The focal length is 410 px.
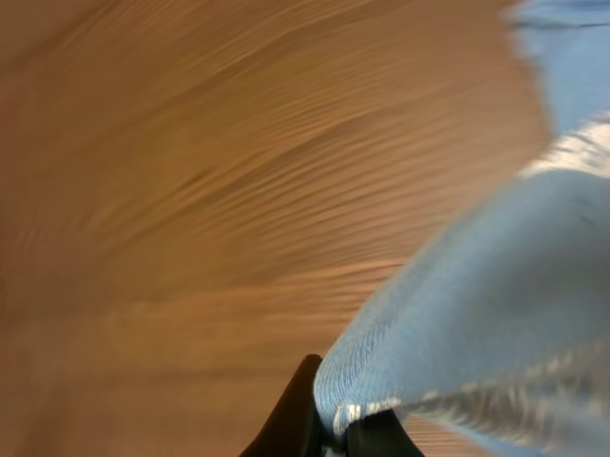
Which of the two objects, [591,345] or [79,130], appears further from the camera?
[79,130]

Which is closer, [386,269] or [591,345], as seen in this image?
[591,345]

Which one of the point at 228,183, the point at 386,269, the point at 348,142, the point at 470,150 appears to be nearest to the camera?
the point at 470,150

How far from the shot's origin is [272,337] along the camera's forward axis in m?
0.371

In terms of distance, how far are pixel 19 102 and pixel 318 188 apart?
0.511 m

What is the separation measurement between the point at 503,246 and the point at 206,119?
1.010ft

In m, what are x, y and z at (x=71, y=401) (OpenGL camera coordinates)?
(-0.279, -0.208, -0.511)

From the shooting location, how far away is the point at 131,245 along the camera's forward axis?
1.552 ft

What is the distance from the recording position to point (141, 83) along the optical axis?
1.573 ft

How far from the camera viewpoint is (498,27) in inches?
11.27

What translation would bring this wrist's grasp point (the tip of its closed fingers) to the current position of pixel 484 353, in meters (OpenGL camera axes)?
(0.109, -0.046, -0.162)

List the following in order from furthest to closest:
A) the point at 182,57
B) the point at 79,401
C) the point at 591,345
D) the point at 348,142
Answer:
the point at 79,401 → the point at 182,57 → the point at 348,142 → the point at 591,345

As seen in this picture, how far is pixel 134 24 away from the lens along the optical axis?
493mm

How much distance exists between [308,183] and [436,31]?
158mm

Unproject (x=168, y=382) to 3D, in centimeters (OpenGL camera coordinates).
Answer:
(-14.0, -15.9, -43.3)

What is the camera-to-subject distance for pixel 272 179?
380 mm

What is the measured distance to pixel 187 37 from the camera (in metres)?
0.446

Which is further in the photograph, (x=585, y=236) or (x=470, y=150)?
(x=470, y=150)

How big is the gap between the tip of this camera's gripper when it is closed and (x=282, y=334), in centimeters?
27.9

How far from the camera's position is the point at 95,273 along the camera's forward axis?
501mm

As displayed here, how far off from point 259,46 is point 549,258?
12.29 inches

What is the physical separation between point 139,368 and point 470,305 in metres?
0.359

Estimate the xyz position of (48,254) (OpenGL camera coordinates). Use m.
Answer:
(-0.330, -0.034, -0.553)

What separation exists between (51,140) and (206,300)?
1.114 feet

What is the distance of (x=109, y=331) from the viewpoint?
1.586ft

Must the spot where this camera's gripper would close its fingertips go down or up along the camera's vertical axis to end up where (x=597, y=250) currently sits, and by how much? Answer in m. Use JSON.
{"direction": "up", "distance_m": 0.021}

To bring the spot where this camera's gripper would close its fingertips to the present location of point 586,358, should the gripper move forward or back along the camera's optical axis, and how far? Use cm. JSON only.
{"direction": "forward", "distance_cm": 14.1}
